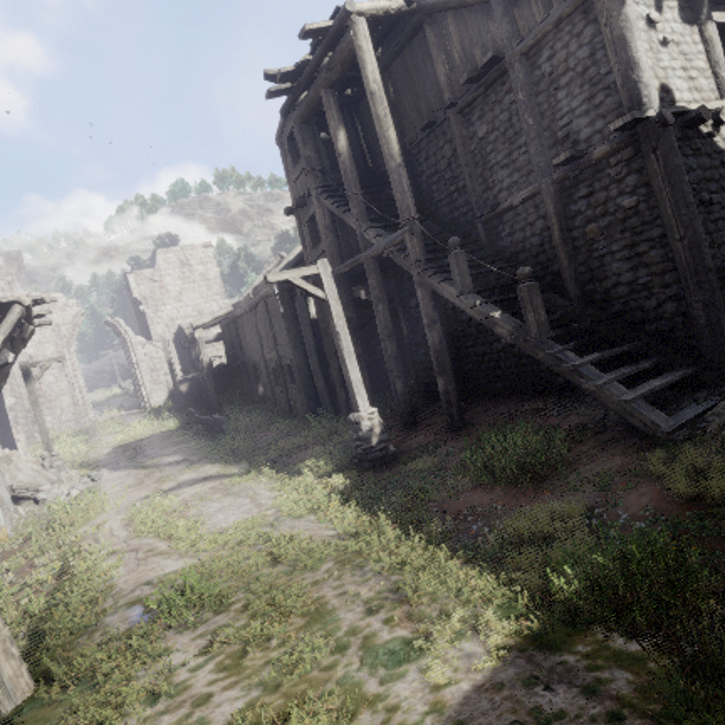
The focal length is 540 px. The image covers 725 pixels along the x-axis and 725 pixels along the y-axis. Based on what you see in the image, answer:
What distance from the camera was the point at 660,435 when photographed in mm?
7922

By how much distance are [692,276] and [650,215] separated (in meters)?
1.39

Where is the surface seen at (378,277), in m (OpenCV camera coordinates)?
(0.50, -2.37, 15.00)

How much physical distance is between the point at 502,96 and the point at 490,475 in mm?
8720

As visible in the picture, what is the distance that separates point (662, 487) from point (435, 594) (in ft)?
11.2

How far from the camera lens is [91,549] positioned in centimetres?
1117

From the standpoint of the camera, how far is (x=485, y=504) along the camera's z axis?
26.3 feet

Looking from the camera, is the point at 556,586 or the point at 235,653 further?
the point at 235,653

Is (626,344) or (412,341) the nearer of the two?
(626,344)

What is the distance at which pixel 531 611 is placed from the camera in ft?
15.8

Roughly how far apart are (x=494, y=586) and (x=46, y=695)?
4.86 metres

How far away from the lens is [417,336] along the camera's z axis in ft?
58.3

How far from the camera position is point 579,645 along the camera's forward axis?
13.7ft

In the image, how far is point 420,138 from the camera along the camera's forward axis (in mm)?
15187

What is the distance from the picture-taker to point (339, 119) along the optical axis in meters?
15.0

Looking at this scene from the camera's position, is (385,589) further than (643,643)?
Yes

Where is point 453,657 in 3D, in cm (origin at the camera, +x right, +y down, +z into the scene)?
(76, 240, 435)

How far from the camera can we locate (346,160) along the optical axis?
14988 millimetres

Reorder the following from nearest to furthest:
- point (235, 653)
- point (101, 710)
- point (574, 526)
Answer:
point (101, 710) < point (235, 653) < point (574, 526)

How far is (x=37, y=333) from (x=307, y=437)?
89.3 ft

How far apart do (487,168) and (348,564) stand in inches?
403

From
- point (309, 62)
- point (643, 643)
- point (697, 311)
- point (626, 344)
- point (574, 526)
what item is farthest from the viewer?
point (309, 62)

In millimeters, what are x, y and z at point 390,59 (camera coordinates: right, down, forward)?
(859, -8761, 15470)
